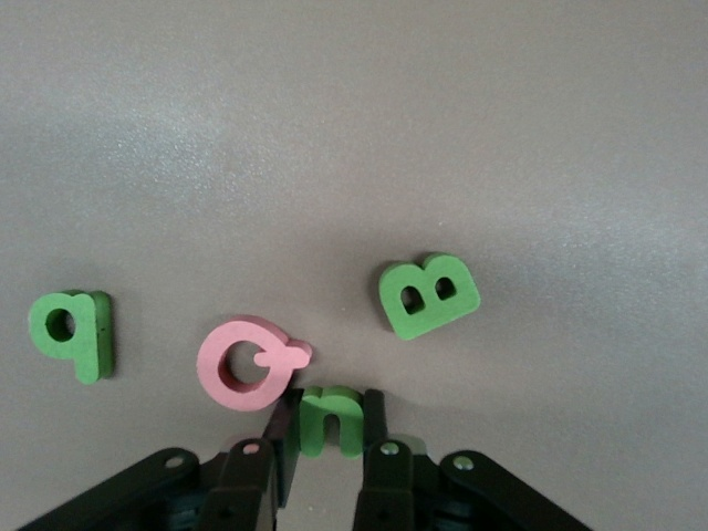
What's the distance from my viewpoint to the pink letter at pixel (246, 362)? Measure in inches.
6.1 inches, roughly.
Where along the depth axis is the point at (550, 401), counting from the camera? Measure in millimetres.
The depth is 157 millimetres.
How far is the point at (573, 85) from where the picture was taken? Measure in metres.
0.144 metres.
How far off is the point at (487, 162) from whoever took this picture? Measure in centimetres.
Estimated at 14.7 centimetres.
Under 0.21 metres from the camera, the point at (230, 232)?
yes
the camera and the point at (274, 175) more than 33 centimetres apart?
no
